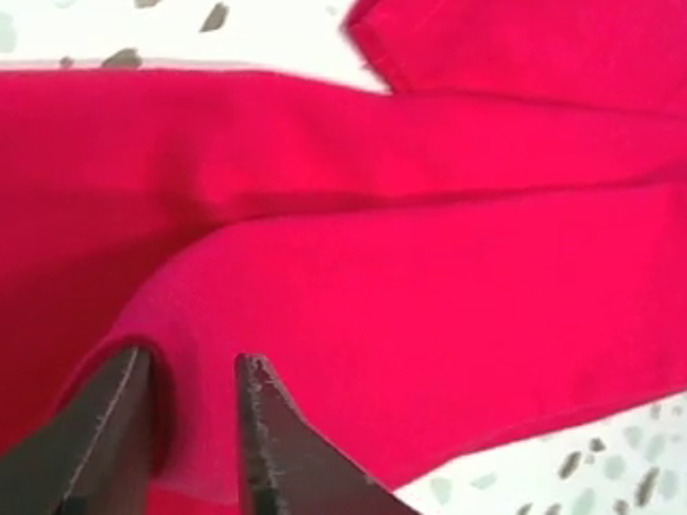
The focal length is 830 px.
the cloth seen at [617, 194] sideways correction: Right: 15.6cm
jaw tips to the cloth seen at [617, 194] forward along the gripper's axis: 14.0cm
